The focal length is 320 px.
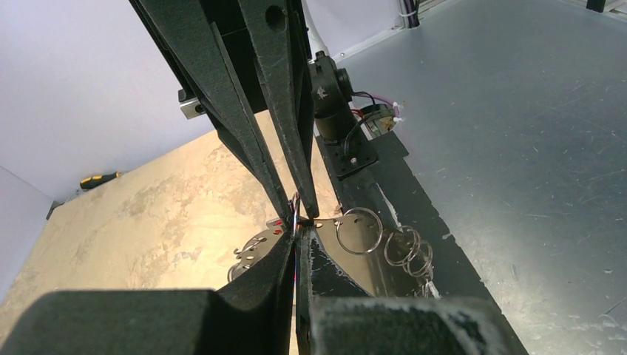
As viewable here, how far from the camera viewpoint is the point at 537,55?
505 millimetres

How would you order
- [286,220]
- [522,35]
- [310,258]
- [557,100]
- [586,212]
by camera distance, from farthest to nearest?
[522,35], [557,100], [586,212], [286,220], [310,258]

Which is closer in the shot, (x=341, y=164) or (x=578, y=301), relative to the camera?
(x=578, y=301)

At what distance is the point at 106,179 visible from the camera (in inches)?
32.86

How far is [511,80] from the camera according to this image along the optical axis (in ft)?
1.605

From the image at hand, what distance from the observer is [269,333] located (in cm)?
6.2

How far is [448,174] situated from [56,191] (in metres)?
0.988

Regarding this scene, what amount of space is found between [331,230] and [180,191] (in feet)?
1.898

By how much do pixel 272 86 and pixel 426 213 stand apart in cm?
32.3

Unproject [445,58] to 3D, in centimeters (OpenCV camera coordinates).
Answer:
(23.8, -22.7, 59.1)

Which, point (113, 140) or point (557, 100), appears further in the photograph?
point (113, 140)

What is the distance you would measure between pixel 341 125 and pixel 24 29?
0.639 m

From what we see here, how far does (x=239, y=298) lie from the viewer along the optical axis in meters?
0.071

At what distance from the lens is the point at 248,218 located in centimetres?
52.0

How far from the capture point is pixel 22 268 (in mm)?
688

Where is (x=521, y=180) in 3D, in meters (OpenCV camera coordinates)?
(0.243, 0.000, 0.377)

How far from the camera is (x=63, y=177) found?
2.730 ft

